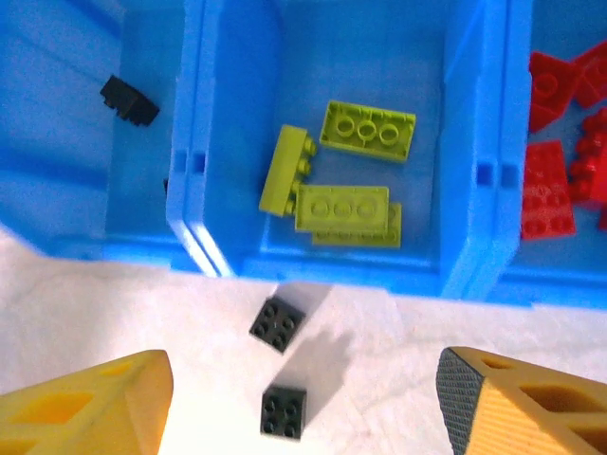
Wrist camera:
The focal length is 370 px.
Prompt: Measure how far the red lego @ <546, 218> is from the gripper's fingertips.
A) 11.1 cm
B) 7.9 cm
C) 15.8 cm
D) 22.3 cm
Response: D

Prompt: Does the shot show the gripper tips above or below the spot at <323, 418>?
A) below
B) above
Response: B

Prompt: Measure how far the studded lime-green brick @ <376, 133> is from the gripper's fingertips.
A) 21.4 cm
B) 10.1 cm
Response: A

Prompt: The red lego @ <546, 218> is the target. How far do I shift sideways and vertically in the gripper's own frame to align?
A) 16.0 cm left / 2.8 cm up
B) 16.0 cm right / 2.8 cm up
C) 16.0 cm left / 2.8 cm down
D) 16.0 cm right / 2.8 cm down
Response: D

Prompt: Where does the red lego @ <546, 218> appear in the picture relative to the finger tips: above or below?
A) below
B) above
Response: B

